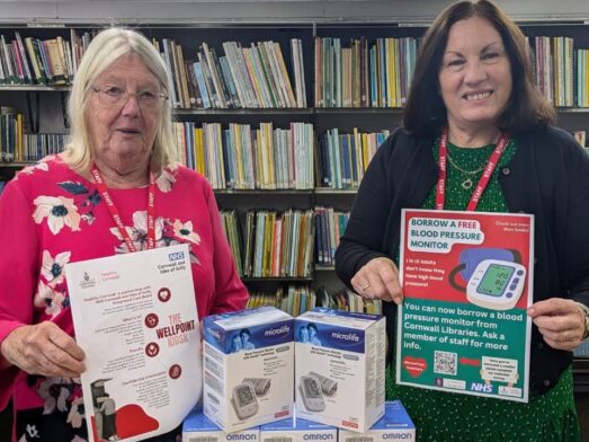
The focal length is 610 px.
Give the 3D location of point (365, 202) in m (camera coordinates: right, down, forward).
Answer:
(0.18, -0.05, 1.55)

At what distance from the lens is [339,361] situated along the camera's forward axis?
1184 mm

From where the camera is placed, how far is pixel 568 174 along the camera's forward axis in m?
1.37

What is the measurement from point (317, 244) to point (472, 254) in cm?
255

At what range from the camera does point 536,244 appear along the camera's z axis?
134 centimetres

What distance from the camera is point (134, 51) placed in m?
1.50

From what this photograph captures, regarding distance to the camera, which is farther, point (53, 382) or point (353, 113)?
point (353, 113)

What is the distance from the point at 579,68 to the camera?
3.74 metres

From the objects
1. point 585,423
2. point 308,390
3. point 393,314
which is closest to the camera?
point 308,390

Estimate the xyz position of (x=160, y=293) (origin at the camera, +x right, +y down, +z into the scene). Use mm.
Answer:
(-285, 154, 1292)

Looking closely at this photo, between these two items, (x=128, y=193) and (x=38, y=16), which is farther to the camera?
(x=38, y=16)

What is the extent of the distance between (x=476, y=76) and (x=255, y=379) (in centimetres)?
82

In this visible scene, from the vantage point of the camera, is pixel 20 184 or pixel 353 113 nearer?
pixel 20 184

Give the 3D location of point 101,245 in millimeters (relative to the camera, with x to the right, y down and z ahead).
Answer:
(-444, 56, 1402)

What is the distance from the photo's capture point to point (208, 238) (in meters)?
1.58

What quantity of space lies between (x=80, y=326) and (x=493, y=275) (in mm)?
858

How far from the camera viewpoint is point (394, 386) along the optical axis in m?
1.45

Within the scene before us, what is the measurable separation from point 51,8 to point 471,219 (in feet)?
11.4

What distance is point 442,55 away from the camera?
1450 millimetres

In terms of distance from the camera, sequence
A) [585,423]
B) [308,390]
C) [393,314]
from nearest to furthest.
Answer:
[308,390] → [393,314] → [585,423]

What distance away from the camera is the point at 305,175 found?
375 centimetres

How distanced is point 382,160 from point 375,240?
0.21 m

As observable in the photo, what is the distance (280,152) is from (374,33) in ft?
3.35
